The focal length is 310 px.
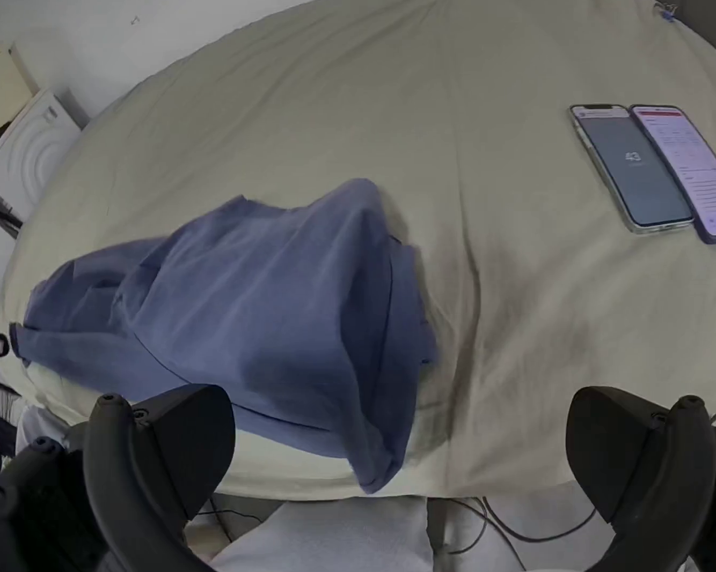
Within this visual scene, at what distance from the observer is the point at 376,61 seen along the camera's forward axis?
11.54 inches

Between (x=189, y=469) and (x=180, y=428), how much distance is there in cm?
1.5

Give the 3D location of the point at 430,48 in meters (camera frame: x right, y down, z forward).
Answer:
(0.078, -0.281, 0.279)

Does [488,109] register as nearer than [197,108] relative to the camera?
Yes

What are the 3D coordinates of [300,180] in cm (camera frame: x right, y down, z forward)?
(-4.8, -8.3, 23.3)

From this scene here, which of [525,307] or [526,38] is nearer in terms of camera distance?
[525,307]

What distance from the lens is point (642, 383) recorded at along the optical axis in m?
0.103

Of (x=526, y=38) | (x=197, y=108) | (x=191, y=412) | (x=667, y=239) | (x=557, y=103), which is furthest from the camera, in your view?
(x=197, y=108)

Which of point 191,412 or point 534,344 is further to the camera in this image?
point 534,344

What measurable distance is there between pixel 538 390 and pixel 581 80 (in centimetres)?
29.3

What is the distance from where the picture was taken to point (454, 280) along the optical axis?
0.534 feet

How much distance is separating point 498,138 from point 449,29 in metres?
0.247

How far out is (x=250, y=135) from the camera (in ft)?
0.953

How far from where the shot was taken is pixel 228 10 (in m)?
0.732

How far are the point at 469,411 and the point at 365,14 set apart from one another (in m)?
0.622

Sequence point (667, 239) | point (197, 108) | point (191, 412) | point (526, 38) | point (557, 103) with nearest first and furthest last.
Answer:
point (191, 412) → point (667, 239) → point (557, 103) → point (526, 38) → point (197, 108)

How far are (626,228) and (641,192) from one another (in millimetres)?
36

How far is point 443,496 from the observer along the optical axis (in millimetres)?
119

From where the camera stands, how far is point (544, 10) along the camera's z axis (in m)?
0.269

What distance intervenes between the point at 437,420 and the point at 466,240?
0.334ft

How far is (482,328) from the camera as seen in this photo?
147 millimetres

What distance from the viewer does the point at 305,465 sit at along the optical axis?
0.483 ft

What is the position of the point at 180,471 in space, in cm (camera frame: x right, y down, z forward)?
(-5.8, 6.0, 7.6)
